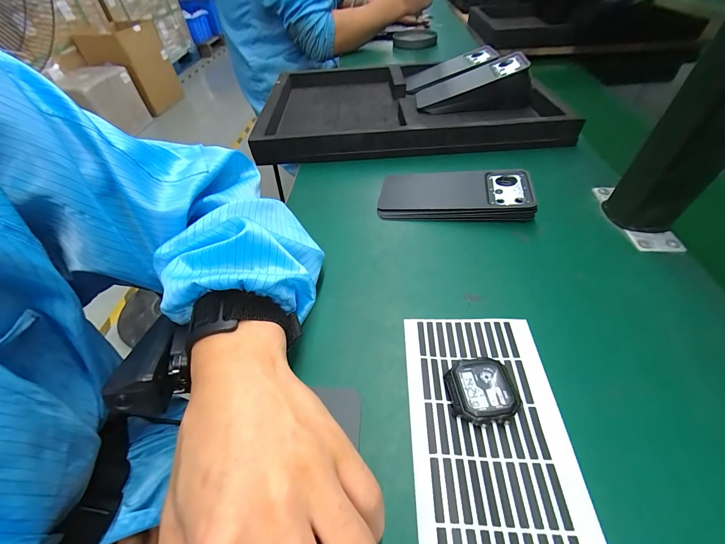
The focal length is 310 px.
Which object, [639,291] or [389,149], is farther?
[389,149]

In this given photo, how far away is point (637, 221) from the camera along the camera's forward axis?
293mm

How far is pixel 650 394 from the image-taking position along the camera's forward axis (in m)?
0.205

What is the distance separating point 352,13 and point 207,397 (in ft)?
2.784

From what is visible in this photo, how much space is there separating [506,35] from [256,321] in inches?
28.87

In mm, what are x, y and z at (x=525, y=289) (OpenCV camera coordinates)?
(137, 15, 260)

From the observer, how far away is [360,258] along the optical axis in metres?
0.300

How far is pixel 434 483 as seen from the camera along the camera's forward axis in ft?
0.569

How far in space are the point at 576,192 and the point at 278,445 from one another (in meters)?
0.380

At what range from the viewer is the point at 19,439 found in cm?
15.9

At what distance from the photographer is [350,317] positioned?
25.6 centimetres

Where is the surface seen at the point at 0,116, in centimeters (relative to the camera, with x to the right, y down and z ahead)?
(-19.2, -8.2, 16.5)

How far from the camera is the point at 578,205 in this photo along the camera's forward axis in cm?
32.6

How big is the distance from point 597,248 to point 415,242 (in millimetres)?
164

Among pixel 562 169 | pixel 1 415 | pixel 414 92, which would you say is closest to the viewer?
pixel 1 415

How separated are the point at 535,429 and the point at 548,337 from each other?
7.6 centimetres

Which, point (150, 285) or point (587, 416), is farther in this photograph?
point (150, 285)

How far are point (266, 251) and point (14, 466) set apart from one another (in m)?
0.169

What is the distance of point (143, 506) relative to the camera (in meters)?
0.266

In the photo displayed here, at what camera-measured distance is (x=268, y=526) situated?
0.121 m

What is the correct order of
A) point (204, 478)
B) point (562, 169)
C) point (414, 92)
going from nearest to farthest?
1. point (204, 478)
2. point (562, 169)
3. point (414, 92)

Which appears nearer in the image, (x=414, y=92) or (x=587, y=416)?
(x=587, y=416)

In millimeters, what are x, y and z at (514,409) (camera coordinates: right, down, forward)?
(92, 84, 188)
